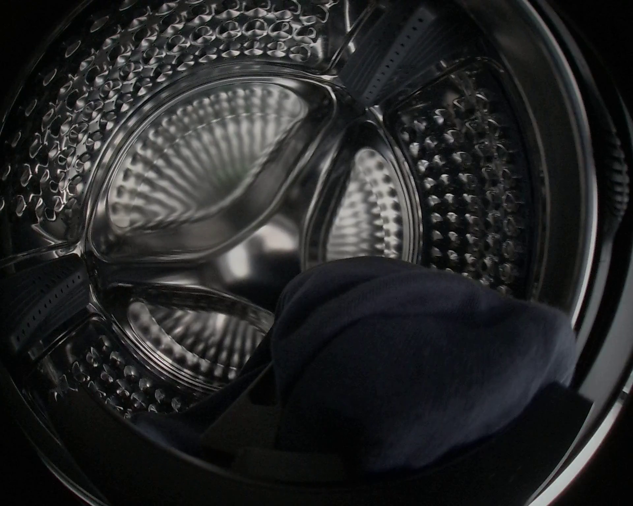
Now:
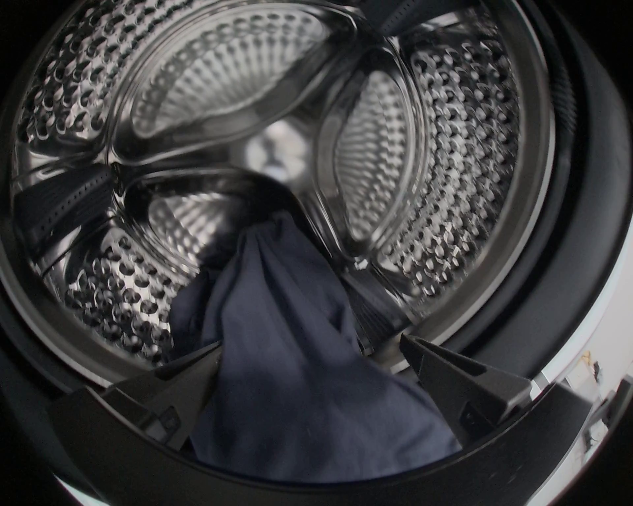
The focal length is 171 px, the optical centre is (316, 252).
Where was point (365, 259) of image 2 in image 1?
hidden
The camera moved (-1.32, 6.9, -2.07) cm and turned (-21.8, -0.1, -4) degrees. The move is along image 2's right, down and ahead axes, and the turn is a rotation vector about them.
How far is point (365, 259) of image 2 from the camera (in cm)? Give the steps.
Match in image 1: hidden, so can't triangulate
Estimated depth ≈ 34.1 cm
